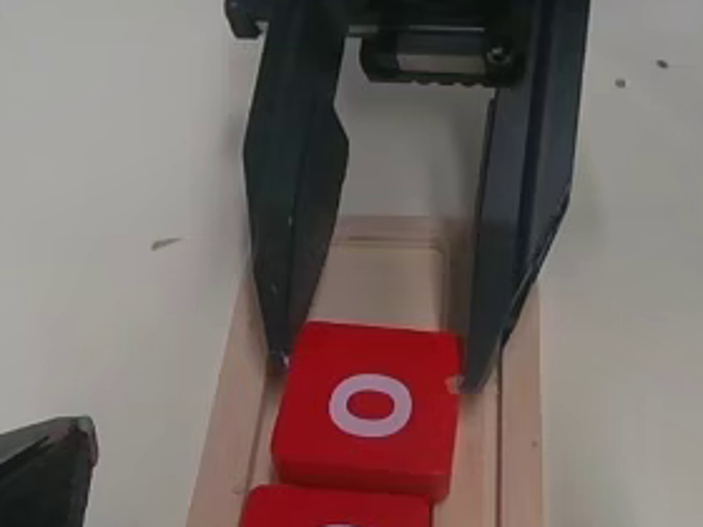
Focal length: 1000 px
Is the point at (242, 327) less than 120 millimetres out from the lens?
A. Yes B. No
B. No
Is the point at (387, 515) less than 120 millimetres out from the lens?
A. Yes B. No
B. No
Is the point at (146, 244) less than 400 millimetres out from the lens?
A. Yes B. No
A. Yes
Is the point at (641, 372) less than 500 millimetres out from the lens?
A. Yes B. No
A. Yes
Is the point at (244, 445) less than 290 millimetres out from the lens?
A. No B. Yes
B. Yes
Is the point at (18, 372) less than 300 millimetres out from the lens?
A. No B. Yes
B. Yes
